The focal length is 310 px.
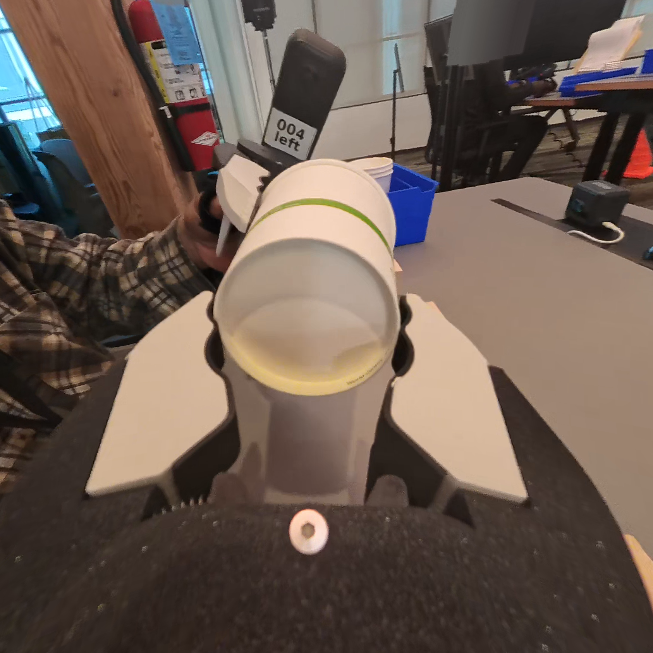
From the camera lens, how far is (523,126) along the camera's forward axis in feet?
7.13

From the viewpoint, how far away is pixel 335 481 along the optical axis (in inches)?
9.89

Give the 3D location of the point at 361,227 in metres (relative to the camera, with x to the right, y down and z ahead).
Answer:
(0.012, -0.035, 0.107)

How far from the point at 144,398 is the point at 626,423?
0.35m

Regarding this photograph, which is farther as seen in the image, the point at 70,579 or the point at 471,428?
the point at 471,428

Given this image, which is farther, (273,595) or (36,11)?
(36,11)

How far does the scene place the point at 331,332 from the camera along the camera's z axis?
105 millimetres

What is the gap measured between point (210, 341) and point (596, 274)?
1.739 feet

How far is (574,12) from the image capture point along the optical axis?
330.2 cm

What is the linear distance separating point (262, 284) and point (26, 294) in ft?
1.22

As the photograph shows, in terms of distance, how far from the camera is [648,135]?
205.3 centimetres

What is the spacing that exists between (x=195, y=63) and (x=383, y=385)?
716 mm

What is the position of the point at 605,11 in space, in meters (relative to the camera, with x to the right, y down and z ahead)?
(2.933, -3.345, 3.333)

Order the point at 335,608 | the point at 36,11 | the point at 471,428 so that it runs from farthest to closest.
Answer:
1. the point at 36,11
2. the point at 471,428
3. the point at 335,608

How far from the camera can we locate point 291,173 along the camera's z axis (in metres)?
0.15

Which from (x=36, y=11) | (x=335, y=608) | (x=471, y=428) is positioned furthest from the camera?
(x=36, y=11)

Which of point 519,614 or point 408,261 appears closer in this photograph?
point 519,614

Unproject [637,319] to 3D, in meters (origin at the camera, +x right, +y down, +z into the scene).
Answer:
(0.339, -0.009, 0.361)

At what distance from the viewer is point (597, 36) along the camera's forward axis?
7.158ft

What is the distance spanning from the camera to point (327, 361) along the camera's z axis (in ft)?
0.36

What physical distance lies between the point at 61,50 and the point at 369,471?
2.788 feet

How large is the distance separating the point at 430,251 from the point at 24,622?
573 mm

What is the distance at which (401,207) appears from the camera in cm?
51.8
